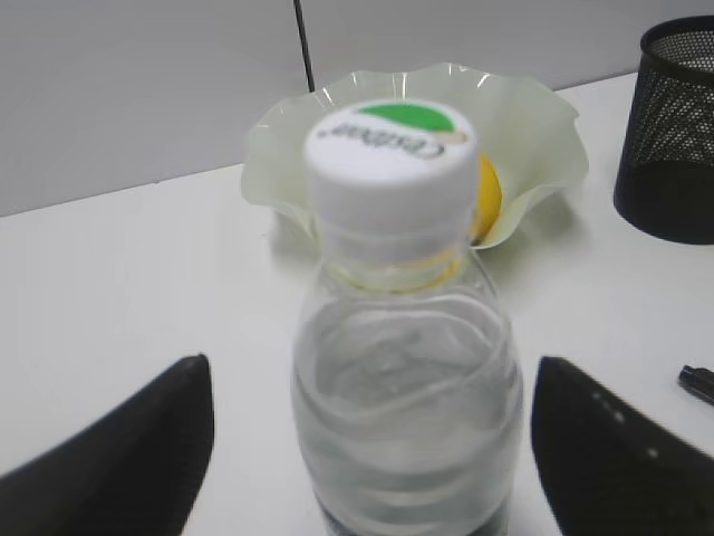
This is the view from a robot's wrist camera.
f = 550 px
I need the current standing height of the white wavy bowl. It stands 0.054 m high.
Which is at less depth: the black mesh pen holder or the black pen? The nearer one is the black pen.
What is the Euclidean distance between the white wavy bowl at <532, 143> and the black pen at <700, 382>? Best guess: 0.173 m.
